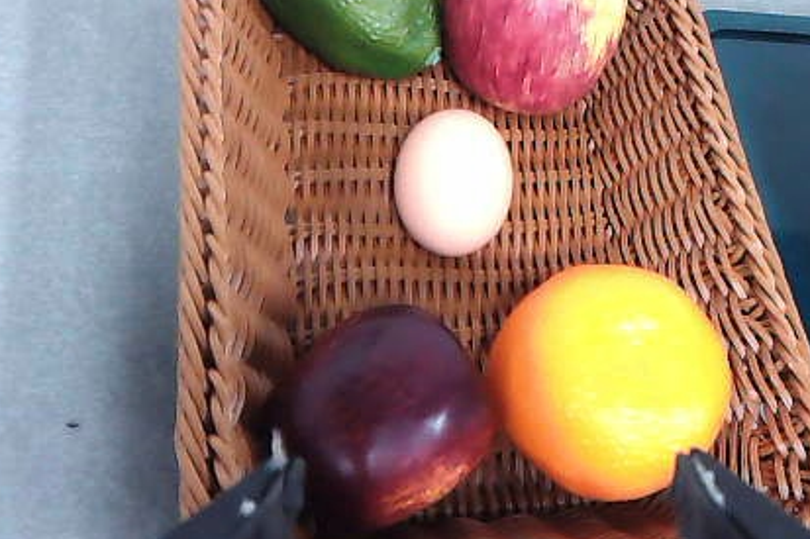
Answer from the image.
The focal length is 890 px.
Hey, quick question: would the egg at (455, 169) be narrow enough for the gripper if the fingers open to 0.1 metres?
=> yes
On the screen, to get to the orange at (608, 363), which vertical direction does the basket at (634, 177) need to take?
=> down
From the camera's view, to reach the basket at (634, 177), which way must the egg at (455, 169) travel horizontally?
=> right
